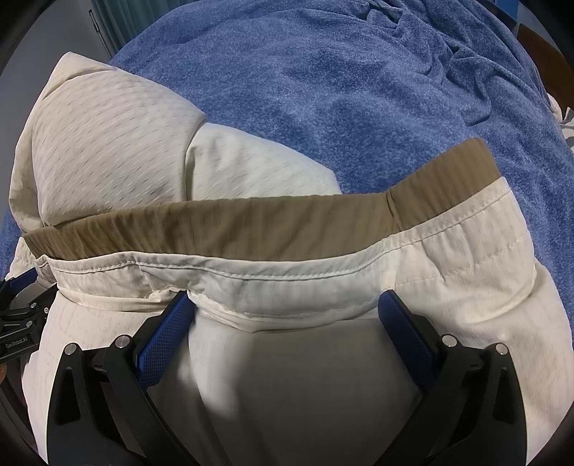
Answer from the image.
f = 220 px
**Question:** Estimate depth: the point at (177,234).
**Answer:** Around 8.0 cm.

**Question:** What's the z-distance of the point at (368,360) from the camera?
**Answer:** Looks like 7.8 cm.

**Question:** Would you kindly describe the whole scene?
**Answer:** Black gripper fingers with dark blue pads are holding a puffy, cream-coloured quilted item, which has a brownish strip along its edge. Behind it, a soft blue fabric lies in loose folds.

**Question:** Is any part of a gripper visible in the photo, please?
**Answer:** Yes, black gripper parts can be seen along the lower part of the photo.

**Question:** Not the pixel distance, the real one: how far is the point at (368,360) from the jacket hem at (287,283)?
**Answer:** approx 4.9 cm

**Question:** The point at (445,316) is how far from the camera?
**Answer:** I'd say 7.0 cm.

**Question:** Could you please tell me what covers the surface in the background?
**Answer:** The background surface is covered with a rumpled blue fabric.

